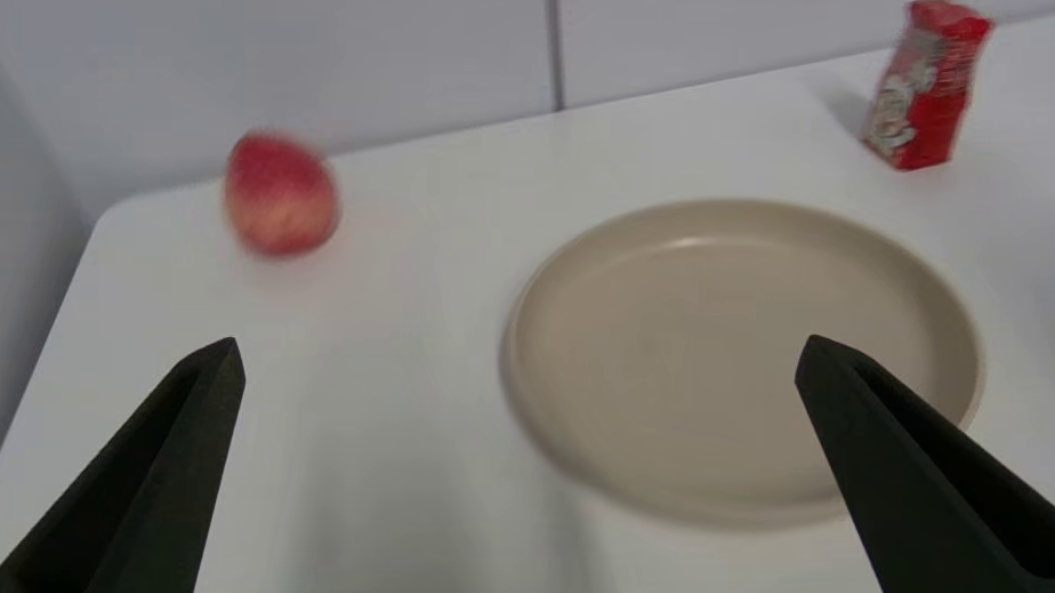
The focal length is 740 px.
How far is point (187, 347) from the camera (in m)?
0.45
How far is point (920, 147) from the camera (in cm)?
45.1
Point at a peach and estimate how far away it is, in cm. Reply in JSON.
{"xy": [283, 208], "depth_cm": 46.1}
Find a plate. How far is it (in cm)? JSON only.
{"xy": [674, 305], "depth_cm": 40.1}
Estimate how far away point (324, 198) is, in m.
0.48
